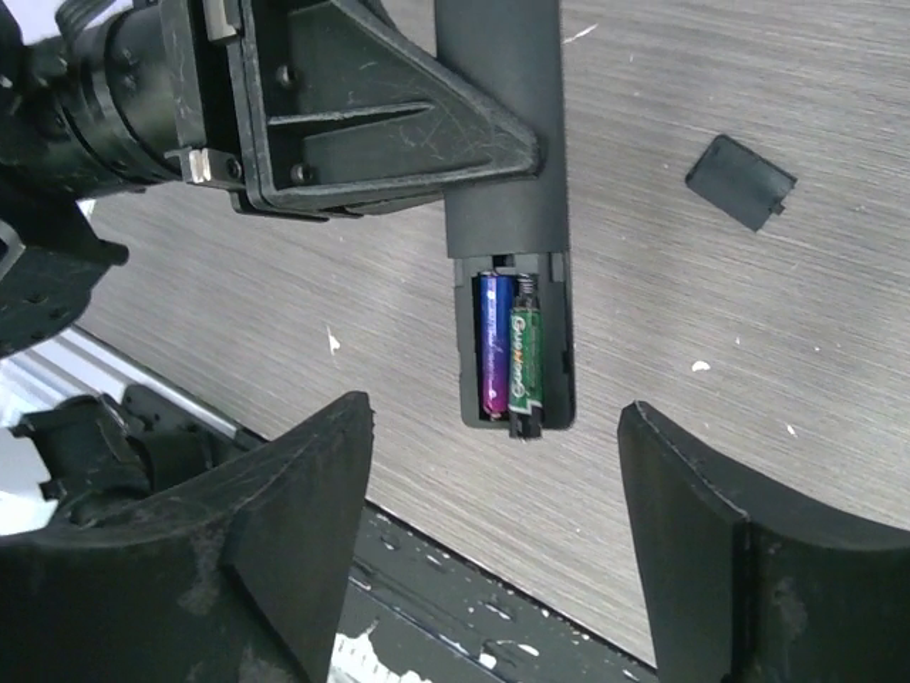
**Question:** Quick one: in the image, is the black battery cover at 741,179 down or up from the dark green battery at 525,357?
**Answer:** up

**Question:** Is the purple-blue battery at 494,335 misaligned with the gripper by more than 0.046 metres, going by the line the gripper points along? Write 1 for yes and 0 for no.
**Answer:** 0

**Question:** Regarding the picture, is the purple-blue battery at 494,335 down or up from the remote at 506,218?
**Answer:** down

